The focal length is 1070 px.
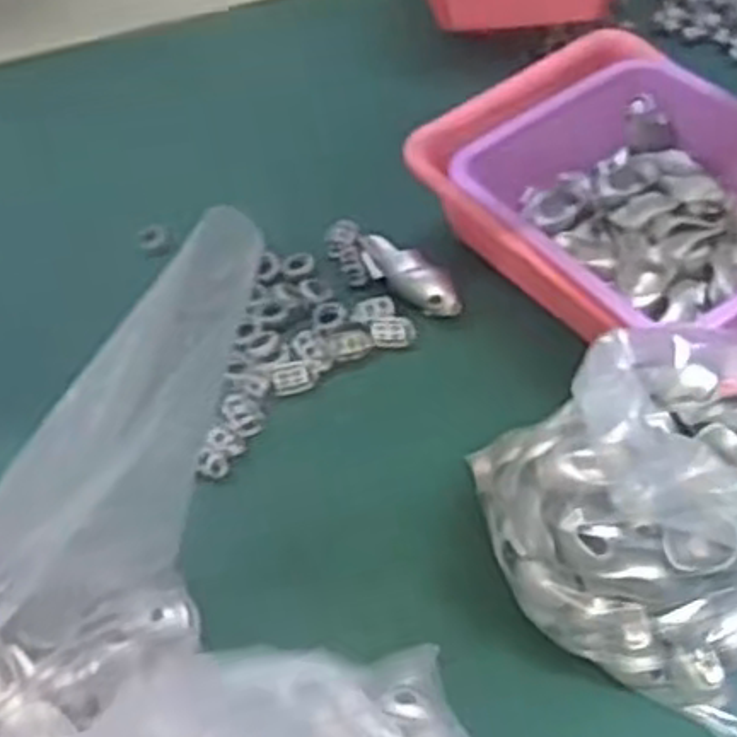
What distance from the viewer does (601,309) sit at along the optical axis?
29.98 inches

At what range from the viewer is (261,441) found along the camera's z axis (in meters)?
0.829

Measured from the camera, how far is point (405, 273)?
890 mm

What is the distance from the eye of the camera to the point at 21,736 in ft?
2.023

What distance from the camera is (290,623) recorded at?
76.1 centimetres

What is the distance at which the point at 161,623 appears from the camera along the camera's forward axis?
0.691 meters

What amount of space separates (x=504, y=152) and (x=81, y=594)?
486 mm

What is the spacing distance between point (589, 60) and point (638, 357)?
36.2 centimetres

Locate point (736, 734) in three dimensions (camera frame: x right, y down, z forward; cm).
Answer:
(23.3, 23.4, 63.4)

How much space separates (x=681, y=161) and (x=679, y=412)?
0.303 metres

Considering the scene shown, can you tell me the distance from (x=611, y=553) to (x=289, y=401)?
32.4cm

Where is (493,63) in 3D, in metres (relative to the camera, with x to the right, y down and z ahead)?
(0.134, -0.306, 1.156)

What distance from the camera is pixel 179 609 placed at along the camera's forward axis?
69.9 cm

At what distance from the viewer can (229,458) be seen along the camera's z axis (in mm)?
818

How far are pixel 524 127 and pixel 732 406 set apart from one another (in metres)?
0.351

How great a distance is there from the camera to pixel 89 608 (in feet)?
2.283

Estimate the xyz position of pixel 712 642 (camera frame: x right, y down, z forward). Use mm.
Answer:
(220, 175, 649)
